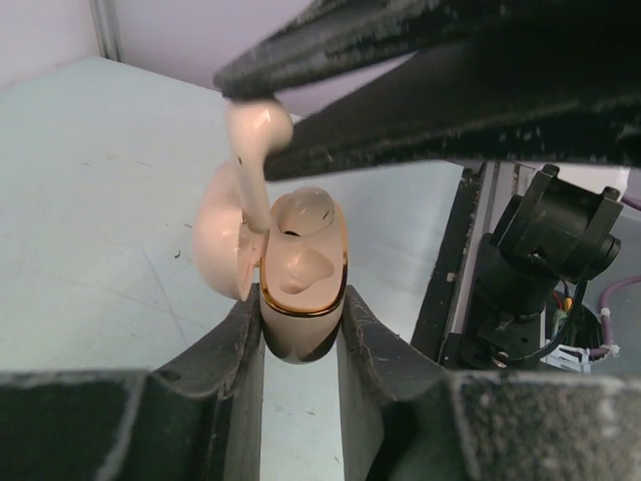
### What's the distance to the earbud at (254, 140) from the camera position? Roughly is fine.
About 9 centimeters from the camera.

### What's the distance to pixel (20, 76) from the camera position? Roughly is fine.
Around 68 centimeters.

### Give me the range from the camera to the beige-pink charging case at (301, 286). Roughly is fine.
Looks like 11 centimeters.

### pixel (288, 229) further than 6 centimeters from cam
yep

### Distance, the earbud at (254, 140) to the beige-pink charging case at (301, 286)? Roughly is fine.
Best guess: 4 centimeters.

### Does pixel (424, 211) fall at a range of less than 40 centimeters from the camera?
nope

